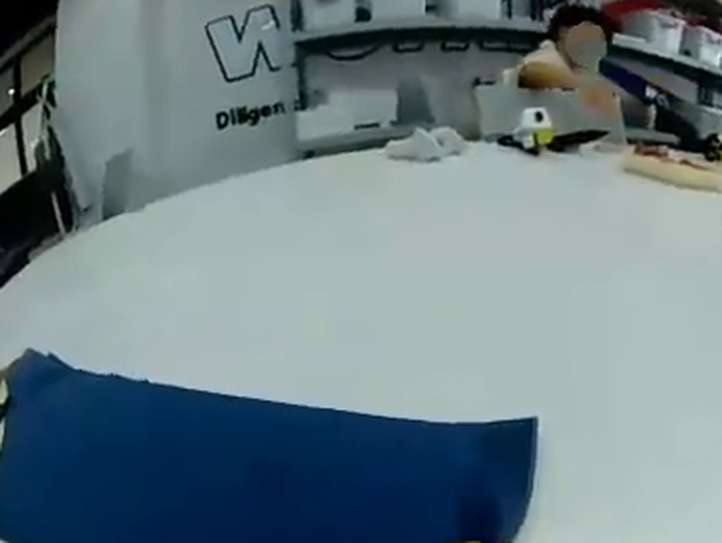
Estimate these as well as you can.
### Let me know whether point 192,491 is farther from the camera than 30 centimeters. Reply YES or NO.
NO

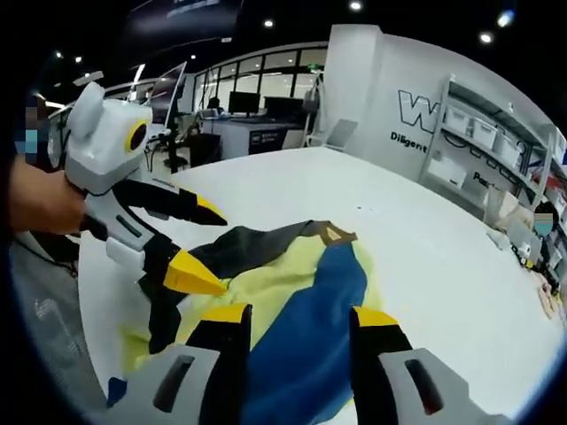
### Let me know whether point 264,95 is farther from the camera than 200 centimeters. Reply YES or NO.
YES

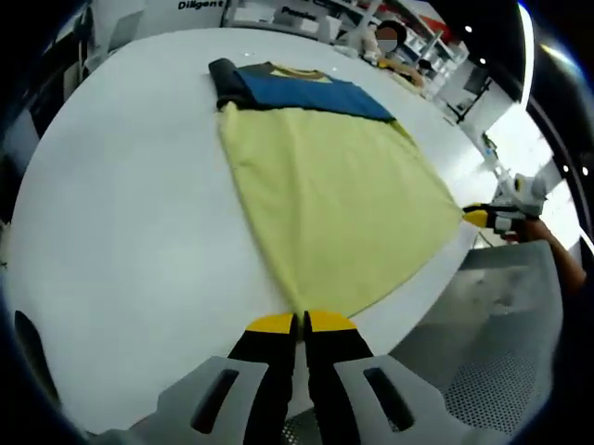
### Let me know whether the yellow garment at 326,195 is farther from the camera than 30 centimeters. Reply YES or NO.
NO

